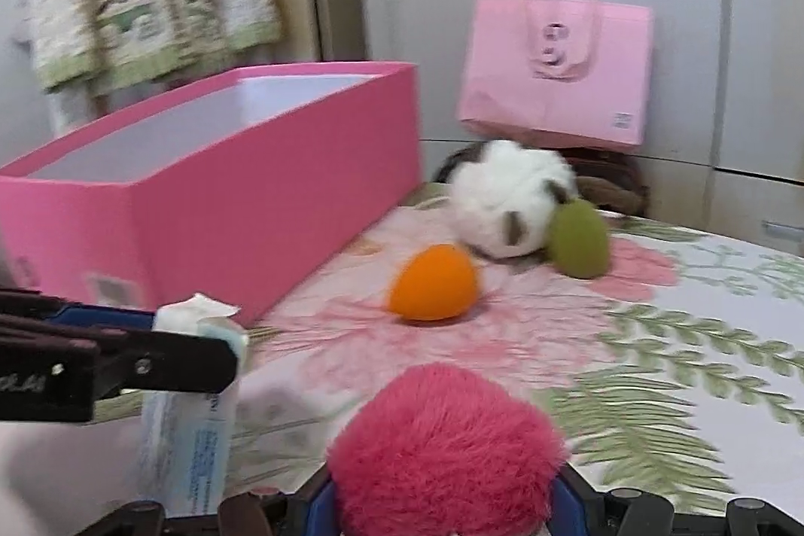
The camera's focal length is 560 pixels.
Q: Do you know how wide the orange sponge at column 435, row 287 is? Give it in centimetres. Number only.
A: 4.6
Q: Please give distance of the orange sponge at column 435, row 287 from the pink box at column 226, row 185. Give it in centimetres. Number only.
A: 12.2
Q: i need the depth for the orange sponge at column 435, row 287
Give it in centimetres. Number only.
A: 29.1
